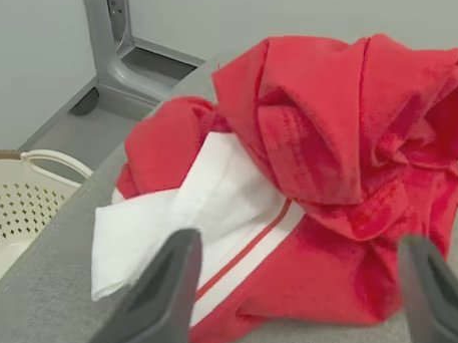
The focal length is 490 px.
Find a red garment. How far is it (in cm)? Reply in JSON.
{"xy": [348, 115], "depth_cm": 22.6}
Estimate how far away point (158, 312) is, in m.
0.084
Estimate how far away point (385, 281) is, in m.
0.284
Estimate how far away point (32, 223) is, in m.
0.678
